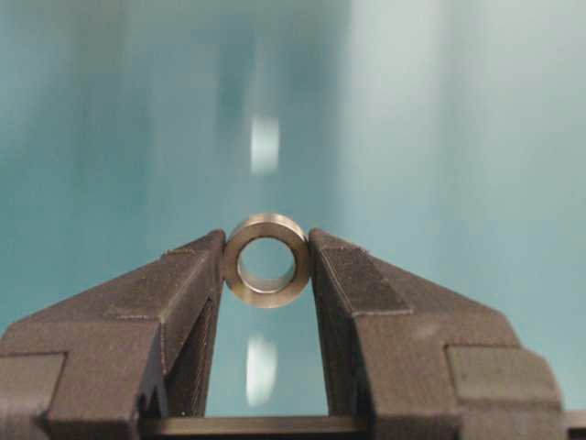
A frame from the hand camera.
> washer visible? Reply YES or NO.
YES
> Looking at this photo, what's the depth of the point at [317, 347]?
24.2 cm
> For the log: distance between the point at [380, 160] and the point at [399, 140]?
1.4 cm
